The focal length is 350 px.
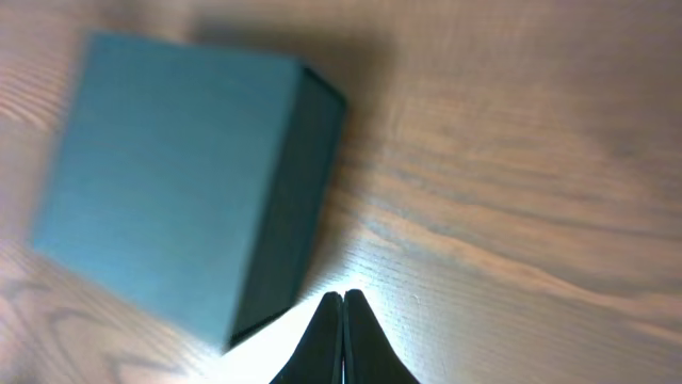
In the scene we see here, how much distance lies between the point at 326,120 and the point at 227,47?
0.494 ft

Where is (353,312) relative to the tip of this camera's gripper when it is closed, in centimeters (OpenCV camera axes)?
(0.4, -0.8, -1.7)

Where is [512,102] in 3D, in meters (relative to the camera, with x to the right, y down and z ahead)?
(0.121, -0.061, 0.238)

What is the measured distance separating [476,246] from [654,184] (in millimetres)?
110

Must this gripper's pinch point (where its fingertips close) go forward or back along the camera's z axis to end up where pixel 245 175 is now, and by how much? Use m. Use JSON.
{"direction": "forward", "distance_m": 0.120}

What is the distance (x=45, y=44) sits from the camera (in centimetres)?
44.0

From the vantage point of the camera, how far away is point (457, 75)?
0.253m

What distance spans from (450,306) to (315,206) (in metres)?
0.124

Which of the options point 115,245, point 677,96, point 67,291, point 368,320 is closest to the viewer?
point 368,320

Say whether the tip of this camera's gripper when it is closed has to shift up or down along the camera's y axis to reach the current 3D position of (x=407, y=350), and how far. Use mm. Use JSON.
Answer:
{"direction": "down", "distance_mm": 84}

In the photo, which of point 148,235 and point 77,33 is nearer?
point 148,235

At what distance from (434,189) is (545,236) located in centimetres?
7.8

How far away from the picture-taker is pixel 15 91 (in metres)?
0.460

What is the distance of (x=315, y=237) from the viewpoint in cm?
28.9

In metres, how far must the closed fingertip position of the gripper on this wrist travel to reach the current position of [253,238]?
0.127

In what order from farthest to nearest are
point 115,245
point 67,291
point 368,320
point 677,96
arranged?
point 67,291, point 115,245, point 677,96, point 368,320

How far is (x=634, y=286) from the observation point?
8.22 inches

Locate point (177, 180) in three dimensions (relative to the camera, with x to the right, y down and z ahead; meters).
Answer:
(-0.109, -0.007, 0.233)

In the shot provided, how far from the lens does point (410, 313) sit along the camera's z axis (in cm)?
25.7

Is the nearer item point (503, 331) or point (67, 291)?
point (503, 331)

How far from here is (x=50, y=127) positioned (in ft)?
1.406

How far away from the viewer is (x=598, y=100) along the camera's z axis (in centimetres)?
22.0

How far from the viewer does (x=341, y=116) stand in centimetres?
27.8

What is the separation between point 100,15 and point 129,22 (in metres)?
0.052

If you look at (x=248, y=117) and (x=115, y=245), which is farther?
(x=115, y=245)

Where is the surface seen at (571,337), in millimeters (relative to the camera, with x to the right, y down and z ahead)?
(150, 94, 219)

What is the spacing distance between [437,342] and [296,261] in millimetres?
119
